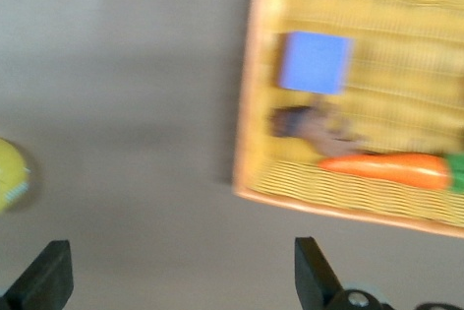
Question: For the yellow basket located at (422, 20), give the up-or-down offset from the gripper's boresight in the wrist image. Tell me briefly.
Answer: Approximately 5.0 inches up.

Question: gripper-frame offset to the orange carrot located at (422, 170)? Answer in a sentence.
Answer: Move the gripper 10.3 inches right, 1.9 inches down and 10.7 inches forward.

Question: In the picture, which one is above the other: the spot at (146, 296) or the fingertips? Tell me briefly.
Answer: In the picture, the fingertips are above the spot at (146, 296).

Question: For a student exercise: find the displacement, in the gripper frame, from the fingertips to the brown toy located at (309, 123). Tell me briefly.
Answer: Move 5.1 inches right, 0.2 inches up and 11.2 inches forward.

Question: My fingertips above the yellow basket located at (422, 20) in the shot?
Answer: No.

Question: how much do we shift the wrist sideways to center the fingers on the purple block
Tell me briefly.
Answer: 4.9 inches right or so.

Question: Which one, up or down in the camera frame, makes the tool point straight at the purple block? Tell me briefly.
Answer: Up from the camera's view.

